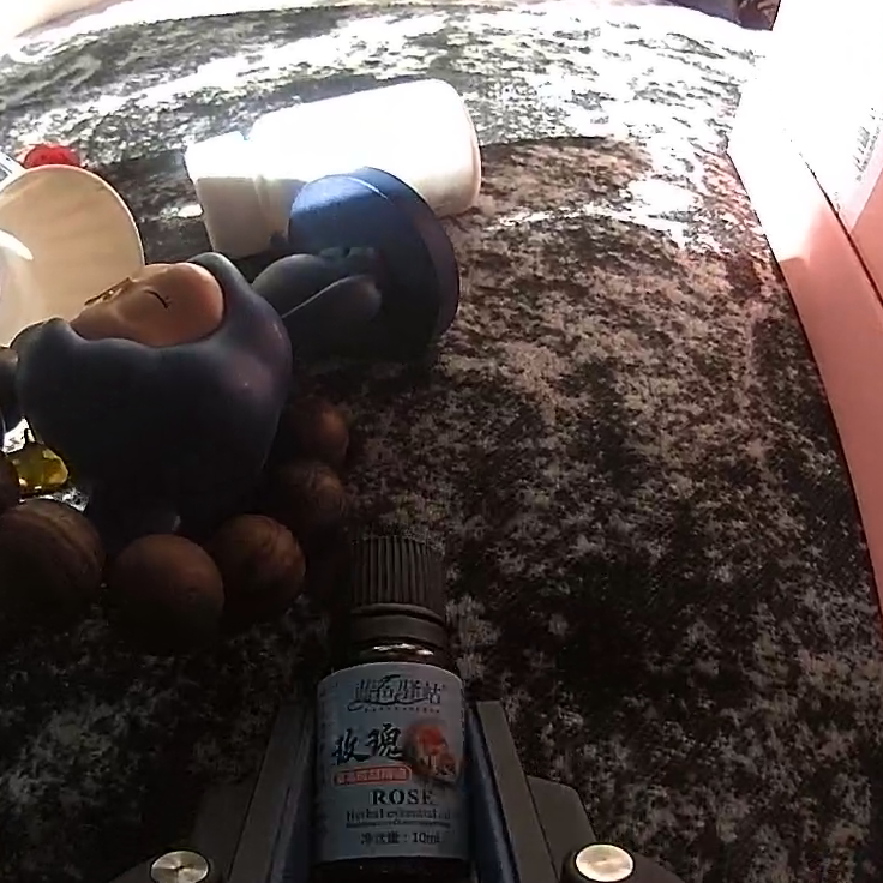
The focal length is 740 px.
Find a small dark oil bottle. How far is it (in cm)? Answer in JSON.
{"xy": [390, 755], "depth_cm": 10.3}
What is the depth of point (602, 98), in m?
0.253
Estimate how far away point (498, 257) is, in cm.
20.0
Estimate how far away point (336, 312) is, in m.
0.146
